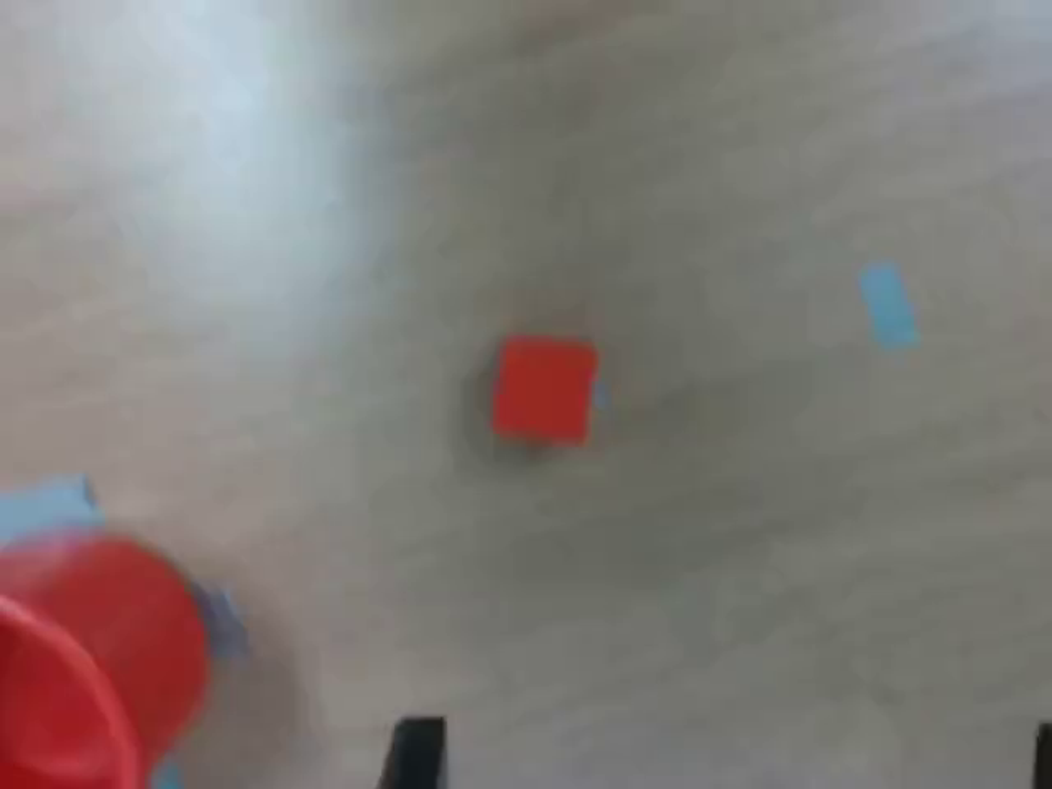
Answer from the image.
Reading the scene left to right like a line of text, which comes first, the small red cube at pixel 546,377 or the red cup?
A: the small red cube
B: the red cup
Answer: B
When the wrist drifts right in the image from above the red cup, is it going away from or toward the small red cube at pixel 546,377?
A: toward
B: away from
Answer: A
